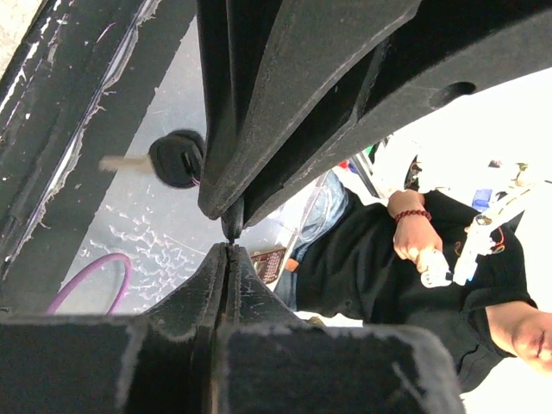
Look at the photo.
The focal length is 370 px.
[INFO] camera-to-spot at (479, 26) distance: 64 millimeters.
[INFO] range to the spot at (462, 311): 912 millimeters.
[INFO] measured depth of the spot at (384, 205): 1118 millimeters.
